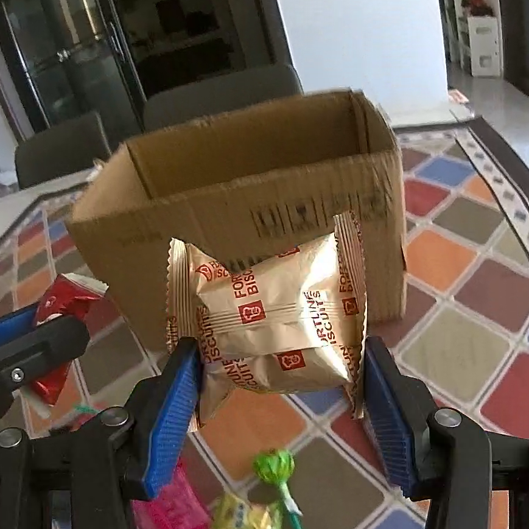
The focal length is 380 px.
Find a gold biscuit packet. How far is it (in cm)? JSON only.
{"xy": [282, 325], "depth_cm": 10.3}
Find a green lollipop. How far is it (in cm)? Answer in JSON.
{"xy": [273, 465], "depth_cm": 20.0}
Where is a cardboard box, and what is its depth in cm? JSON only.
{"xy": [245, 185], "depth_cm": 21.2}
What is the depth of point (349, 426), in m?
0.233
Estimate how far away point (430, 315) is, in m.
0.289
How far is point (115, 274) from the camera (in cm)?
25.8
